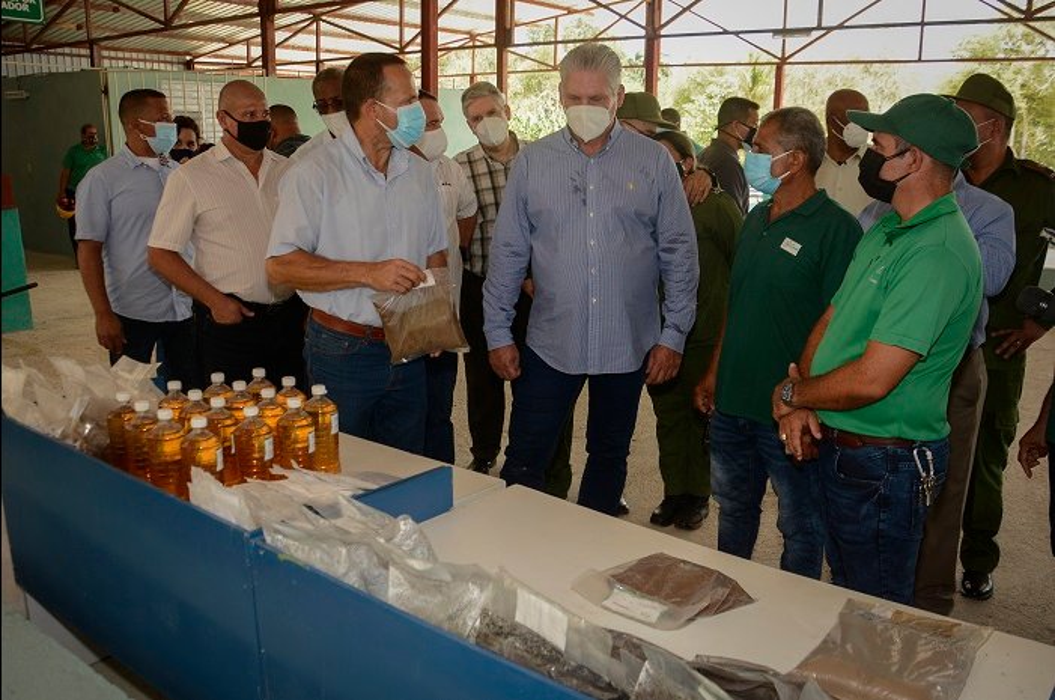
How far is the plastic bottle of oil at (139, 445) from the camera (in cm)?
179.8
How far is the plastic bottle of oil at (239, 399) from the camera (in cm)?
194.4
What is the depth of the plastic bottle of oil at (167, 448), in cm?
174.3
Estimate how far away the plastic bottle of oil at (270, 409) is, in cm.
186.5
